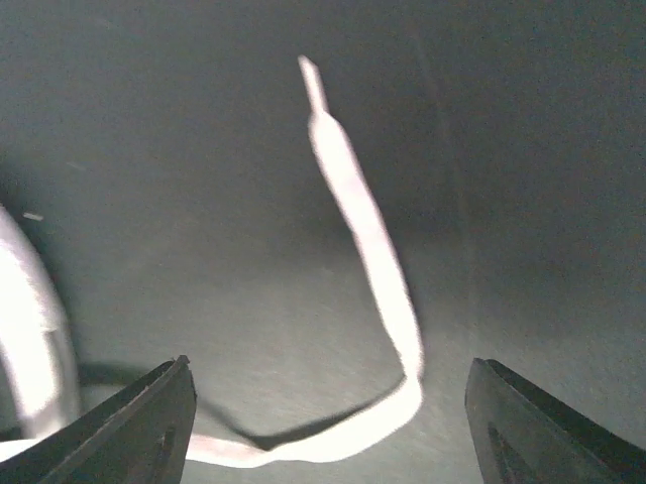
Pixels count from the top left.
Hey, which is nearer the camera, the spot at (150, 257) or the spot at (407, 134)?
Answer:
spot at (407, 134)
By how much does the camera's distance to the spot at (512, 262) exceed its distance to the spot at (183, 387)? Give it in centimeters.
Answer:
3.7
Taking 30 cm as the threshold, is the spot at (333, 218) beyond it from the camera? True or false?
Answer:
False
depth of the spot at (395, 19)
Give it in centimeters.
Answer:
12.5
